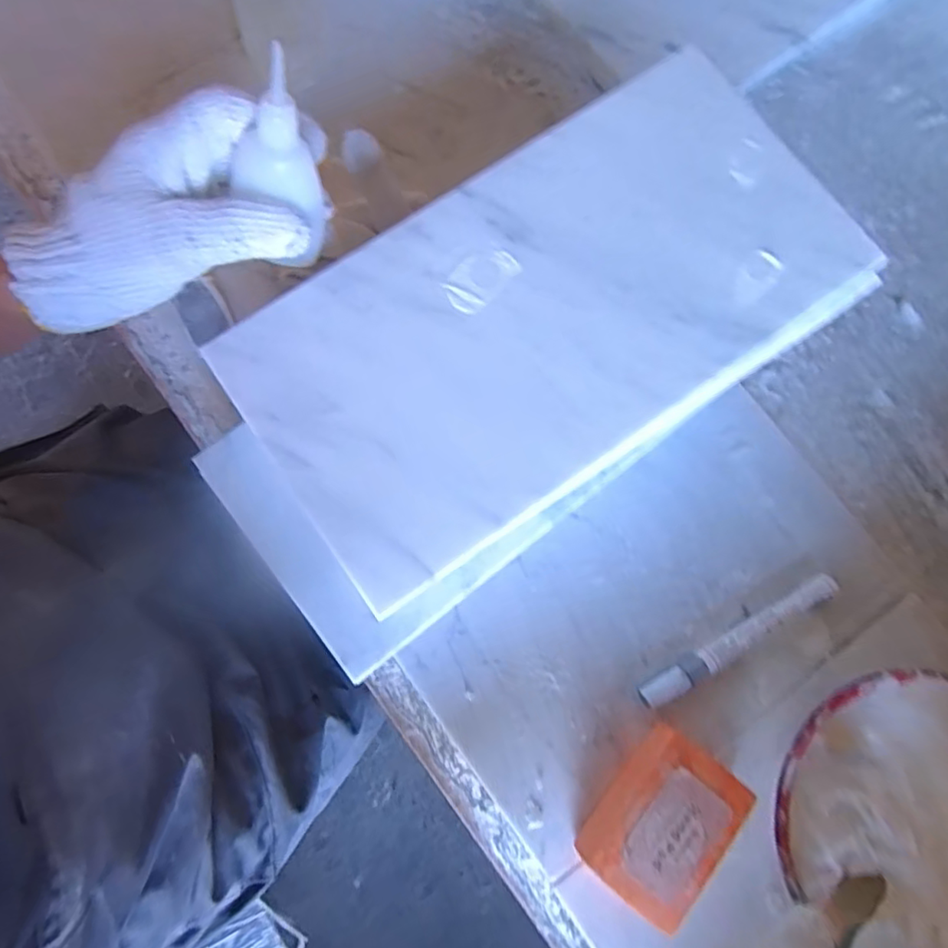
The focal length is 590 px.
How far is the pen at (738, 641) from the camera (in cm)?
37.6
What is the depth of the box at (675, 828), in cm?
34.6
